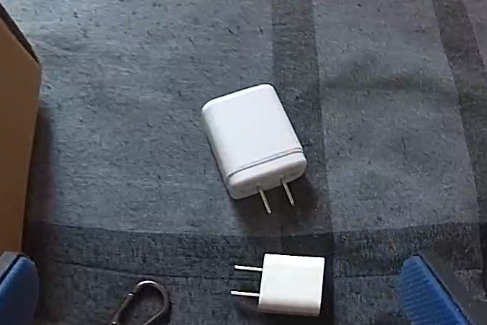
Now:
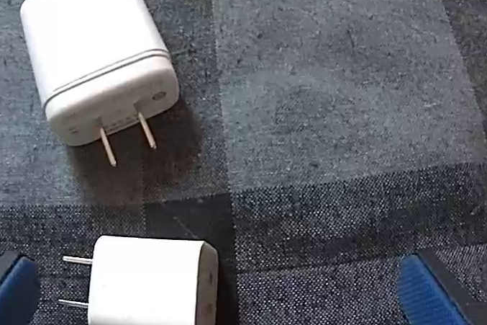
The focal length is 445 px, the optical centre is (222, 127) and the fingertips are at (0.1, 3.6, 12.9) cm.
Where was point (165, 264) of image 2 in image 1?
[306, 271]
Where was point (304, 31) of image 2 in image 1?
[376, 136]
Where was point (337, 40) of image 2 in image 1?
[395, 143]
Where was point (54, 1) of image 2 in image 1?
[229, 107]
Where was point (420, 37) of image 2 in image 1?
[445, 143]
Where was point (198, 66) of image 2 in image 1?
[313, 154]
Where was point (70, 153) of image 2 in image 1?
[232, 203]
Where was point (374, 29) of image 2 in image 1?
[418, 137]
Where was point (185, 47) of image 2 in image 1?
[305, 141]
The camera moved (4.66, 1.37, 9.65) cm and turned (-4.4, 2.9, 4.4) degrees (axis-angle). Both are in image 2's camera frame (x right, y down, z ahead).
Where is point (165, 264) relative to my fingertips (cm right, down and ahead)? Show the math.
In image 1: (306, 271)
Lens distortion: too large to triangulate
Depth by eye: about 10.5 cm
Right of the camera: about -1.4 cm
Down from the camera: about 3.4 cm
From the fingertips = (right, down, depth) - fingertips = (-1.4, 3.4, 10.5) - (0.1, 3.6, 12.9) = (-1.5, -0.2, -2.4) cm
Between the fingers? yes
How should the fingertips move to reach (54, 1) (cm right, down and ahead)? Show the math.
In image 1: (229, 107)
Lens distortion: too large to triangulate
Depth by eye: about 13.6 cm
Right of the camera: about -5.6 cm
Down from the camera: about -4.2 cm
From the fingertips = (right, down, depth) - fingertips = (-5.6, -4.2, 13.6) - (0.1, 3.6, 12.9) = (-5.7, -7.8, 0.7) cm
Between the fingers? no
